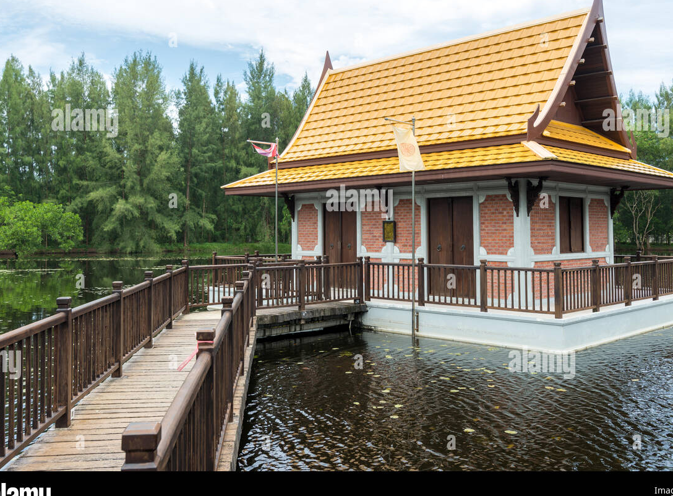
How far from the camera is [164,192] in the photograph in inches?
1991

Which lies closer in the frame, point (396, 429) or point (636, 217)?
point (396, 429)

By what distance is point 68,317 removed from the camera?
571 cm

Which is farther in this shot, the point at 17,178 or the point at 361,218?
the point at 17,178

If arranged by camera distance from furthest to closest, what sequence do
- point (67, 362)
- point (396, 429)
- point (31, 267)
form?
point (31, 267)
point (396, 429)
point (67, 362)

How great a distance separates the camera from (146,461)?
7.47 ft

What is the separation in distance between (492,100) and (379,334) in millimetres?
7141

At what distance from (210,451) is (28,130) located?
57.0 metres

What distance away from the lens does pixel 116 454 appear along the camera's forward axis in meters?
5.11

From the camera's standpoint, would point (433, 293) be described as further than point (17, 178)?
No

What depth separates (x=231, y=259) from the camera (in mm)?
18103

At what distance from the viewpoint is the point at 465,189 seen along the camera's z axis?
14.7 metres

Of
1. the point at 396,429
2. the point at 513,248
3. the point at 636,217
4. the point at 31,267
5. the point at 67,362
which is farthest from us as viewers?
the point at 636,217

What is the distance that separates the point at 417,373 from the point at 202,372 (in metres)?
6.92

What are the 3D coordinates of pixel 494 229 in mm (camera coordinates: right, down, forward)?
(3933, -462, 14135)

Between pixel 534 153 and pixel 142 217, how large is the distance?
43.7 m

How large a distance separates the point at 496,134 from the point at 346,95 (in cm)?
779

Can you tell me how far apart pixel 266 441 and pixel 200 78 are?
54537mm

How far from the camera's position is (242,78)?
2282 inches

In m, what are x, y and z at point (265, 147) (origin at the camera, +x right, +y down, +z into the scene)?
(-7.03, -10.05, 57.23)

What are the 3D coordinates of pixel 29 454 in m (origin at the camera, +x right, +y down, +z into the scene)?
(-2.60, 1.74, 5.03)

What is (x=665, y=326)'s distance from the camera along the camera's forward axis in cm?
1441

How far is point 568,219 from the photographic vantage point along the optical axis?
15083 millimetres
